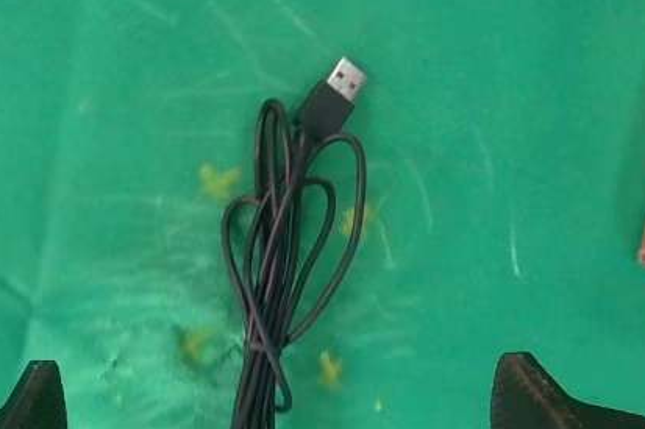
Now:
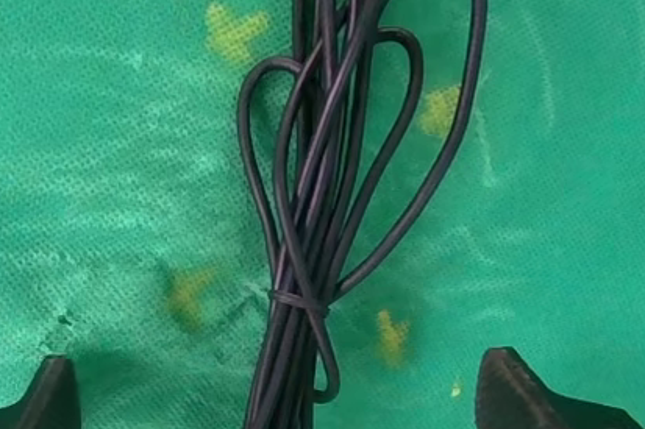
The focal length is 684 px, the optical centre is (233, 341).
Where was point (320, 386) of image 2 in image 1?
[279, 403]
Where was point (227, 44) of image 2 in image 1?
[214, 188]
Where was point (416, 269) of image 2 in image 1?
[343, 323]
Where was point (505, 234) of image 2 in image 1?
[404, 299]
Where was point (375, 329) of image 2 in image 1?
[319, 365]
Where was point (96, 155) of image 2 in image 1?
[134, 259]
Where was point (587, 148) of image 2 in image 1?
[457, 241]
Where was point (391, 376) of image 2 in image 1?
[332, 397]
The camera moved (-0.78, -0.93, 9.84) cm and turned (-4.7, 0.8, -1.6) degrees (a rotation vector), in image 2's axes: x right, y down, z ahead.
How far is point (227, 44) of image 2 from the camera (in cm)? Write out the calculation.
Match in image 1: (214, 188)
Lens distortion: small
Without the rotation = (214, 188) rotated by (4.7, -0.8, 1.6) degrees = (209, 127)
Shift in y = 127 - 44 = 83 px
Pixels from centre = 127 - 341 = -214 px
Depth = (focal length * move down - pixels from centre * move ahead) / shift = (684 * (-0.93) - (-214) * 9.84) / 83 = (-636.12 - (-2105.76)) / 83 = 1469.64 / 83 = 17.7 cm
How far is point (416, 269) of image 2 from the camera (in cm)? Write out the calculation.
Match in image 1: (343, 323)
Lens distortion: small
Without the rotation = (343, 323) rotated by (4.7, -0.8, 1.6) degrees = (335, 270)
Shift in x = 335 - 416 = -81 px
Pixels from centre = 335 - 233 = 102 px
Depth = (focal length * move right - pixels from centre * move ahead) / shift = (684 * (-0.78) - 102 * 9.84) / (-81) = (-533.52 - 1003.68) / (-81) = -1537.2 / (-81) = 19.0 cm
